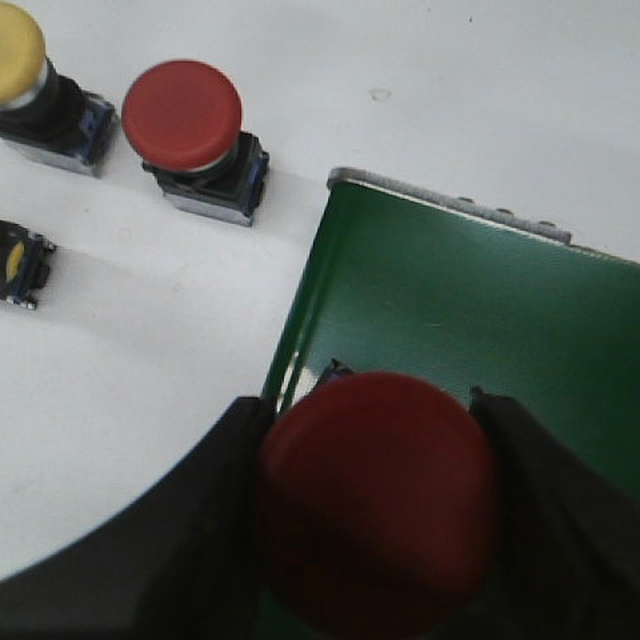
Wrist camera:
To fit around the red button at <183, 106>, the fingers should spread 3.7 cm.
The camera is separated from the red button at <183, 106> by 21.0 cm.
